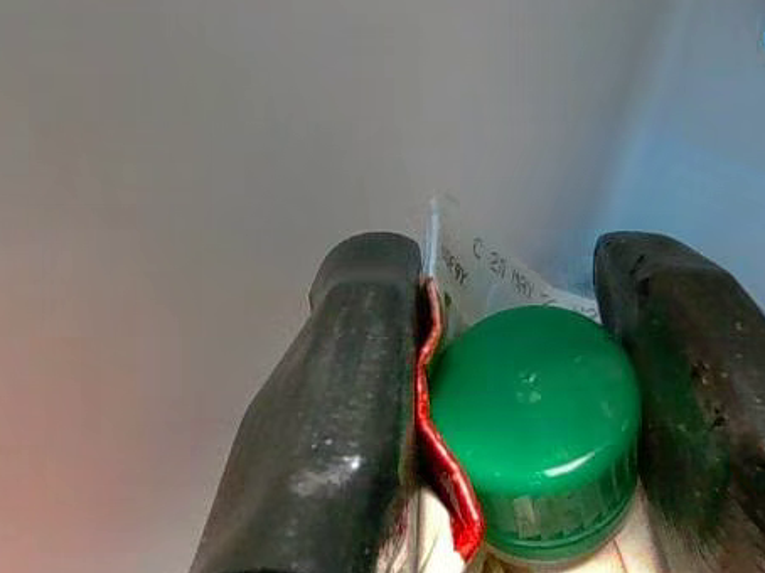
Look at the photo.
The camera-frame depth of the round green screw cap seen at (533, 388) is 7cm.
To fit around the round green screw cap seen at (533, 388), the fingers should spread 2cm.
